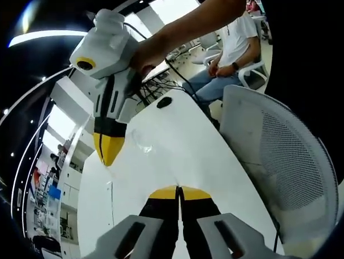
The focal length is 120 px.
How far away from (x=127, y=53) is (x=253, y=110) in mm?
282

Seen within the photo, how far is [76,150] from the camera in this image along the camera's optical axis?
240.4 cm

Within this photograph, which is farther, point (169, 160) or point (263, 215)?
point (169, 160)

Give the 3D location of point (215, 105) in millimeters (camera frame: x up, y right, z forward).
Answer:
(334, 593, 1541)

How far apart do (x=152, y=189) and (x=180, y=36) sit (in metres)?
0.46

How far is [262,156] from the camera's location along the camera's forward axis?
0.24 meters

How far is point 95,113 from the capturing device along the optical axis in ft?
0.50

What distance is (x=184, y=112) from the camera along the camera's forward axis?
0.57 m

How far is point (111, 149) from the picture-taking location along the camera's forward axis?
146 millimetres

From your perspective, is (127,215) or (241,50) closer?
(127,215)

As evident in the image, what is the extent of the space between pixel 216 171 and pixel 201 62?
6.525ft

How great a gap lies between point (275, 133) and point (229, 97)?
6.33 inches

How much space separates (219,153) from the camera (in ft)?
1.15

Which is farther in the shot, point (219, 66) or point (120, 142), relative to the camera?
point (219, 66)

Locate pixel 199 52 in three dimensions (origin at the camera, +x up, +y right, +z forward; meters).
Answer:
(2.442, 0.855, 3.194)

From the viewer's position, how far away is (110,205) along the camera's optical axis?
0.46 metres

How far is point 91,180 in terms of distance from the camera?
0.71 metres
